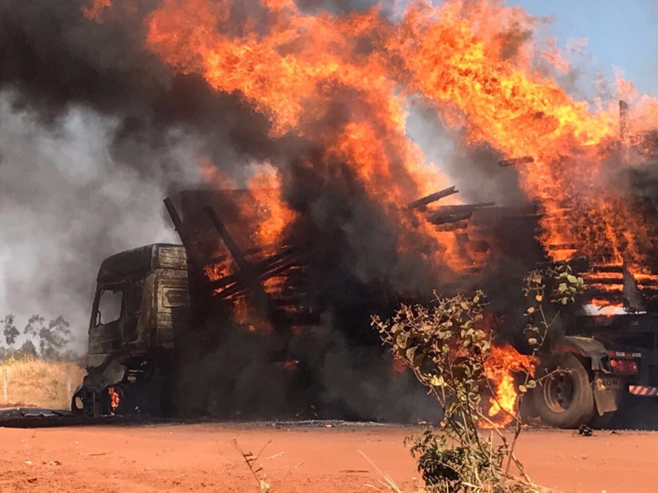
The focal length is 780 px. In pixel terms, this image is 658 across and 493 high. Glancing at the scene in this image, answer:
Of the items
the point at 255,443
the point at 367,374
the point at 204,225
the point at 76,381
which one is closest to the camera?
the point at 255,443

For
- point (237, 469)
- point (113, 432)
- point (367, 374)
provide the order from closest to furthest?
1. point (237, 469)
2. point (113, 432)
3. point (367, 374)

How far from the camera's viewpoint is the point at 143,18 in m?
17.1

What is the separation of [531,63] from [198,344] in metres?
10.1

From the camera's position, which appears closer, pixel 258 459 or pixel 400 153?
pixel 258 459

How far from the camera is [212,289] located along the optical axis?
61.7ft

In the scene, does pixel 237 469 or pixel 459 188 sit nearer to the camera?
pixel 237 469

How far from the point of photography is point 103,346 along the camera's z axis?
20.6 meters

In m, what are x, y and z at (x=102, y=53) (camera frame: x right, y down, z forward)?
(-4.90, -4.20, 16.94)

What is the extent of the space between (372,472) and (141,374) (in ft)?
44.4

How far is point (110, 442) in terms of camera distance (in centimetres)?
958

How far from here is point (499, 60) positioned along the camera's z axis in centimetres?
1645

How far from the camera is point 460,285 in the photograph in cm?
1488

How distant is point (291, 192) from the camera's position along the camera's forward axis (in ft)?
58.7

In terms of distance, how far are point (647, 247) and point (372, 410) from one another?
5.97 meters

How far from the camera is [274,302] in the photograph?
17688mm

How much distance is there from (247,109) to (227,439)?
30.5 ft

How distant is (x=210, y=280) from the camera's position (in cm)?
1888

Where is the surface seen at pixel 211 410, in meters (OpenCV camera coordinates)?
(-2.76, 3.87, 18.36)

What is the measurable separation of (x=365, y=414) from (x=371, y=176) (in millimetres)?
5031

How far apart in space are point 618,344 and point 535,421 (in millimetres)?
2013

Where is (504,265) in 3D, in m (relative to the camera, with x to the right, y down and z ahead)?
(3.24, 0.36, 14.43)

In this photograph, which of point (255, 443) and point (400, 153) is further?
point (400, 153)
